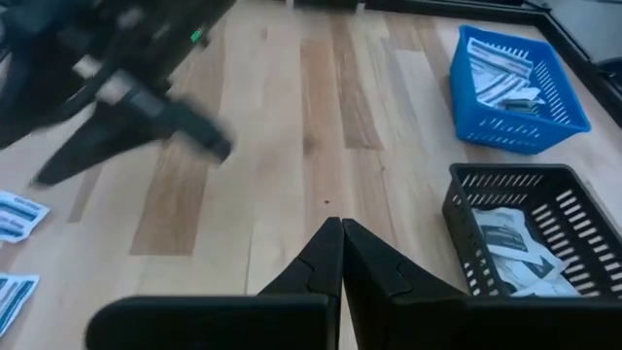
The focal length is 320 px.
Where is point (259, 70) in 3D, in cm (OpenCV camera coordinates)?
(-6.0, -12.5, 37.3)

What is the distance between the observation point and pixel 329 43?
42.3cm

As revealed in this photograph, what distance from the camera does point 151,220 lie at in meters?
0.248

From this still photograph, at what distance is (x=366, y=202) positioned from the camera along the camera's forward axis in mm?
282

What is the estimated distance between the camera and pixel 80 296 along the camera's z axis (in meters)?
0.210

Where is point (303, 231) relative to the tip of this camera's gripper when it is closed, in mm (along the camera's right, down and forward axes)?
(-16, 27, 149)

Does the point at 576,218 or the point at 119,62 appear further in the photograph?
the point at 576,218

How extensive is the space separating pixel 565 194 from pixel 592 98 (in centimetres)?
26.2

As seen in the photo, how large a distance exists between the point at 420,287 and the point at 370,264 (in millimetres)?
13

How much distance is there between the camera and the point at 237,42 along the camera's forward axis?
400 mm

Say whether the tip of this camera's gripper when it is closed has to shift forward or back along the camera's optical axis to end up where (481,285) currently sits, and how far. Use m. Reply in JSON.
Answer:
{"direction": "forward", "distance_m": 0.106}

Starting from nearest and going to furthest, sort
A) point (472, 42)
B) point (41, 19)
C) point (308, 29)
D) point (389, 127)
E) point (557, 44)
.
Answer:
point (41, 19) → point (389, 127) → point (472, 42) → point (308, 29) → point (557, 44)

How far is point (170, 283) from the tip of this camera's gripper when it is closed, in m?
0.167

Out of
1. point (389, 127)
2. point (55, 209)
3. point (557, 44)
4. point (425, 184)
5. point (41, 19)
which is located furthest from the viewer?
point (557, 44)

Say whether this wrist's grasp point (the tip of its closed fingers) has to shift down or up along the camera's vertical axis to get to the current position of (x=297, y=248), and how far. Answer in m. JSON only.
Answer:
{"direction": "down", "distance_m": 0.038}

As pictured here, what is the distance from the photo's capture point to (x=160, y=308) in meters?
0.035

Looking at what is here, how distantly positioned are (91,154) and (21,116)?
0.147 feet

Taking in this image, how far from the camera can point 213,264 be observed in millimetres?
233

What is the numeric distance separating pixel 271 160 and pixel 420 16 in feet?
1.239

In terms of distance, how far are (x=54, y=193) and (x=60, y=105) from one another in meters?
0.095

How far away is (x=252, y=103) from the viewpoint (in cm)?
33.8

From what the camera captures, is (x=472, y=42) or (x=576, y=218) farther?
(x=472, y=42)

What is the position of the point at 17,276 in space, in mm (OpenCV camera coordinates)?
(-199, 68, 212)

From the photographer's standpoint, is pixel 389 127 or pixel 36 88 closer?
pixel 36 88

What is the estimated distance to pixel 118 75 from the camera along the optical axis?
0.186 metres

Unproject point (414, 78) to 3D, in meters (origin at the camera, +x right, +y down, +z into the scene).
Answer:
(0.132, -0.125, 0.401)

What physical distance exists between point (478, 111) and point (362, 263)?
11.45 inches
